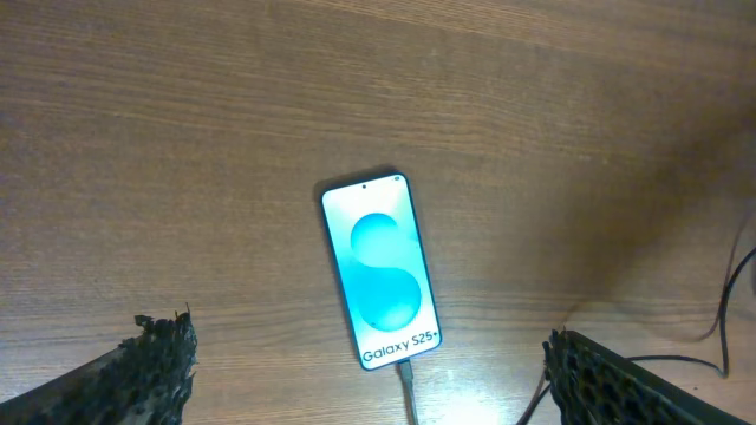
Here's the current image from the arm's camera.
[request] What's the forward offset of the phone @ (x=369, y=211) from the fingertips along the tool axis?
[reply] About 21.3 cm.
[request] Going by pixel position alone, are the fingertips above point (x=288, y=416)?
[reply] Yes.
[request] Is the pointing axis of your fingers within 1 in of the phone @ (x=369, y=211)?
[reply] No.
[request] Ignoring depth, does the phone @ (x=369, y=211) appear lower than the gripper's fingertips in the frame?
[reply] No.
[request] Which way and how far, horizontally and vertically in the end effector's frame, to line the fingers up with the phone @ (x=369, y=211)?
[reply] Left by 0.8 cm, down by 6.6 cm.
